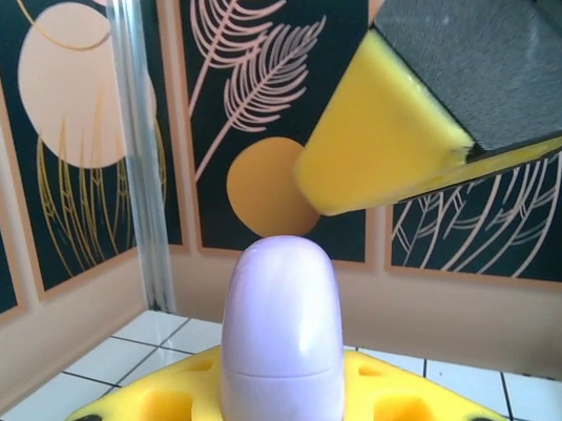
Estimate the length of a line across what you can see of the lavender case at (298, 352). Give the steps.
Real size ≈ 1.9 cm
Opposite edges: (222, 352), (342, 352)
Size in pixels = 342 - 222 = 120 px
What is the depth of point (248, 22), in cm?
64.4
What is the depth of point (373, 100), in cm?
8.8
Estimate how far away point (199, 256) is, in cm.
80.0
